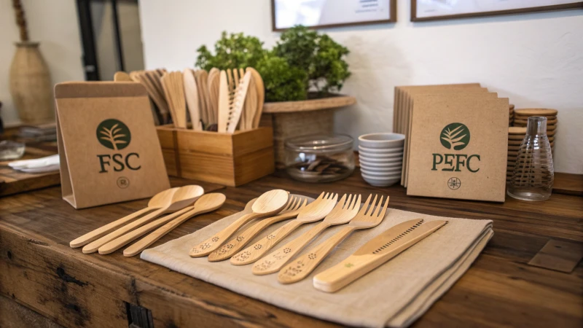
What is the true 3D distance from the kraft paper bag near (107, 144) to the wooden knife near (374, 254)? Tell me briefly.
Best guess: 42.9 cm.
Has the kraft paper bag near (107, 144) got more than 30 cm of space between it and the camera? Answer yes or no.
Yes
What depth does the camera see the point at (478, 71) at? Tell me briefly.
94.2 cm or so.
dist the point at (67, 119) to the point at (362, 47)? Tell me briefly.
49.8 cm or so.
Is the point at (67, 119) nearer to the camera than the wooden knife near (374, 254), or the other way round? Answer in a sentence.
Pretty sure it's the wooden knife near (374, 254).
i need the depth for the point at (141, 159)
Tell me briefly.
Close to 86.8 cm.
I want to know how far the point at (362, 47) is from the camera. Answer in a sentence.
Its depth is about 106.0 cm.
